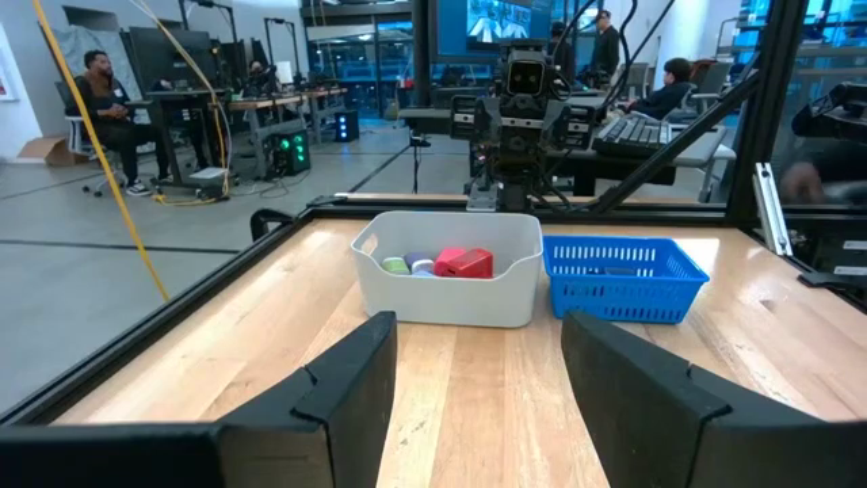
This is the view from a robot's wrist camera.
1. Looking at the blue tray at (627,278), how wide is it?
14.2 cm
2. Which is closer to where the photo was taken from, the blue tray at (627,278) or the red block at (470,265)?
the blue tray
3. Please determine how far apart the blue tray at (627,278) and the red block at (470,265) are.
16.0 cm
